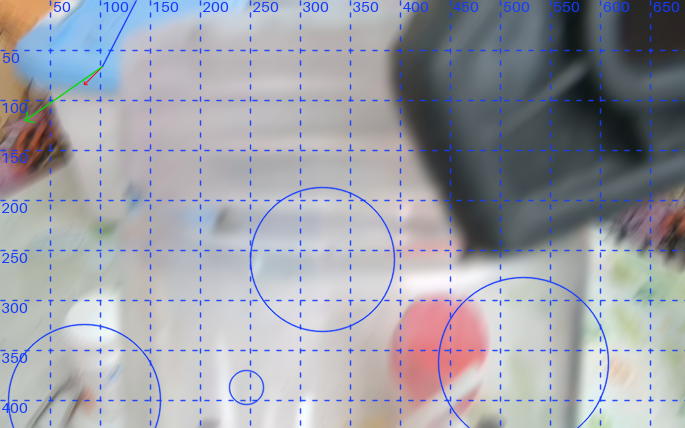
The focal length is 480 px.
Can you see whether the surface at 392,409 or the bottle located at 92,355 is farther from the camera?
bottle located at 92,355

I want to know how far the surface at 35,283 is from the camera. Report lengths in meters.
0.451

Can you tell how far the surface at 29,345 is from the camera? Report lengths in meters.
0.406

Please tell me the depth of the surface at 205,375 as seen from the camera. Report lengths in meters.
0.062

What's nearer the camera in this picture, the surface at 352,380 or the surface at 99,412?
surface at 352,380

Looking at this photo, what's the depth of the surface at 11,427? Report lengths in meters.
0.358

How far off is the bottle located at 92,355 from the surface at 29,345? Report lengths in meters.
0.119

